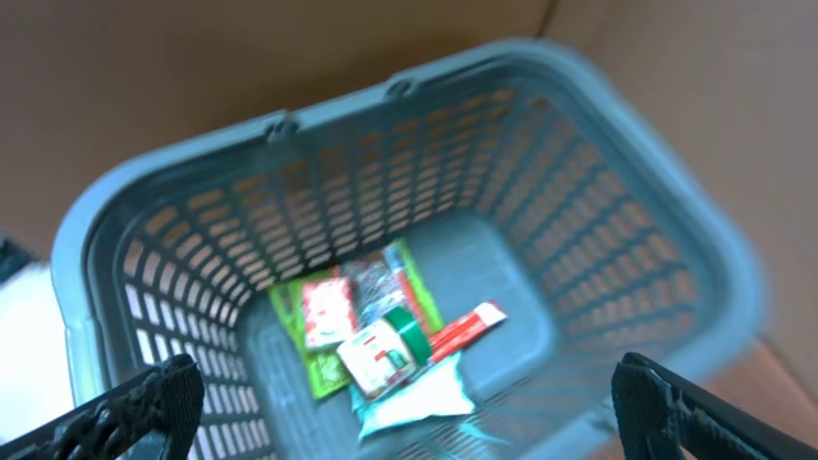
In the camera view, which side of the green packet seen at (327,376), right or left, faces away from the gripper? left
Which of the gripper's sides, right or left, faces the green packet seen at (327,376) from the wrist camera's view? left
